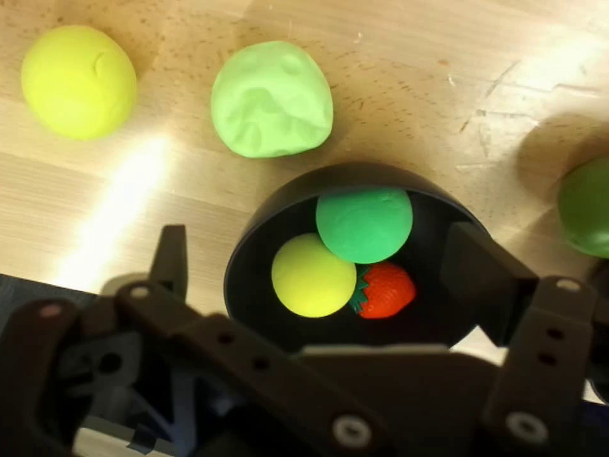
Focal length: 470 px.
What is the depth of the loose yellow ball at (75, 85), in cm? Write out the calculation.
True size ≈ 5.8 cm
Opposite edges: (43, 123), (114, 41)
Size in the image = √((114 - 43)² + (123 - 41)²) = 108 px
Distance from the camera = focal length · true size / size in the image = 470 · 5.8 / 108 = 25.2 cm
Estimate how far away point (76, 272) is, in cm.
38.3
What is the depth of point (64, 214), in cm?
35.0
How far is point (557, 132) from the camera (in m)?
0.28
